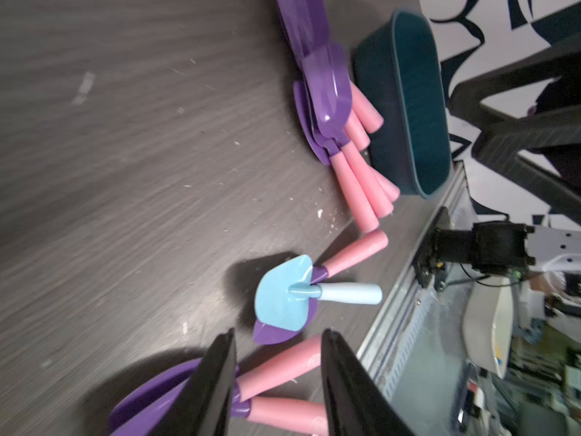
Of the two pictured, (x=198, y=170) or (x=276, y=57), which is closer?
(x=198, y=170)

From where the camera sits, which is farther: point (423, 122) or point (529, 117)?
point (423, 122)

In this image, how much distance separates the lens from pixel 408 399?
0.453 meters

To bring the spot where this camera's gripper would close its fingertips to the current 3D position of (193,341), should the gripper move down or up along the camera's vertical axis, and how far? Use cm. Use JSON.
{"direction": "down", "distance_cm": 4.6}

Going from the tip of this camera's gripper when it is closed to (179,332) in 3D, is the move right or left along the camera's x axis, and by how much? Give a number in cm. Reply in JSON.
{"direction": "left", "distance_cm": 8.0}

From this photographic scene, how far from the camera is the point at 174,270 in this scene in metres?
0.184

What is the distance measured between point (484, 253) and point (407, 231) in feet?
0.420

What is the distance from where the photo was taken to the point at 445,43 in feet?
2.024

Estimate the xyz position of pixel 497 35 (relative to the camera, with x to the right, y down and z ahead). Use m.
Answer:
(0.456, -0.380, 0.560)

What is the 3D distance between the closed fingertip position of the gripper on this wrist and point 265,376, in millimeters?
151

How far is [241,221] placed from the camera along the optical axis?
226 millimetres

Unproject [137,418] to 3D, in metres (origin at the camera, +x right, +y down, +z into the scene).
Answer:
(-0.093, 0.114, 0.145)

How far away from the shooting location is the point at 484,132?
120 millimetres

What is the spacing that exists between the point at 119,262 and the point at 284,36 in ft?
0.871

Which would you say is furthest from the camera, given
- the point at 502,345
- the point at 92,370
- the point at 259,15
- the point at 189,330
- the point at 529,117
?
the point at 502,345

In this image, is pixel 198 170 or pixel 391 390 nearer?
pixel 198 170

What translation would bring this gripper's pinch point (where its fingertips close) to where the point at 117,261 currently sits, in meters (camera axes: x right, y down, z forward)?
(-0.111, -0.020, 0.062)

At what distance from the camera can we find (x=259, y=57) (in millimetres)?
242

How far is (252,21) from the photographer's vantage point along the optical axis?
0.237m

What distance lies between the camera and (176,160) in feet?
0.609

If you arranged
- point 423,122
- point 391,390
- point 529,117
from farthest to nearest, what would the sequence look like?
point 423,122 → point 391,390 → point 529,117

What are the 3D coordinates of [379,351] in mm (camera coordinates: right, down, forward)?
(135, 193, 393)

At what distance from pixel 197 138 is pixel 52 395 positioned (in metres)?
0.182

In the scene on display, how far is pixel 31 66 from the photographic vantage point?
0.425 feet

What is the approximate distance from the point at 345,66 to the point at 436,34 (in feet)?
1.737

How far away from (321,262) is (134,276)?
0.203 metres

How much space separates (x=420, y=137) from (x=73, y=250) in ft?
1.665
